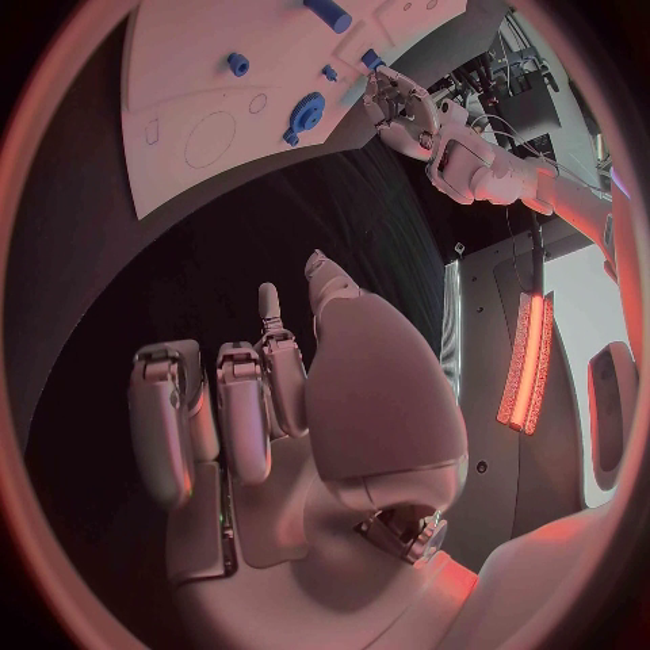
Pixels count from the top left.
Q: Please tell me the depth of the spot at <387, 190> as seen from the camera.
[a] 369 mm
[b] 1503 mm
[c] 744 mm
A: [b] 1503 mm
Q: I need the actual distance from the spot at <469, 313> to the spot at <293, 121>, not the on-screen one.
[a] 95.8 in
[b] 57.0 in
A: [a] 95.8 in
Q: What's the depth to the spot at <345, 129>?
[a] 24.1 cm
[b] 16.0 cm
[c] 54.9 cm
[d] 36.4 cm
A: [d] 36.4 cm
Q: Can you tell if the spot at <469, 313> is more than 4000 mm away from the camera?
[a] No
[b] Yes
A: [a] No
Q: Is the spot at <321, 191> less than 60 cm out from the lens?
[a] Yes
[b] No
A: [b] No
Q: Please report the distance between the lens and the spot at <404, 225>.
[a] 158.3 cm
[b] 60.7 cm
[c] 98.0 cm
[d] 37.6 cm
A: [a] 158.3 cm
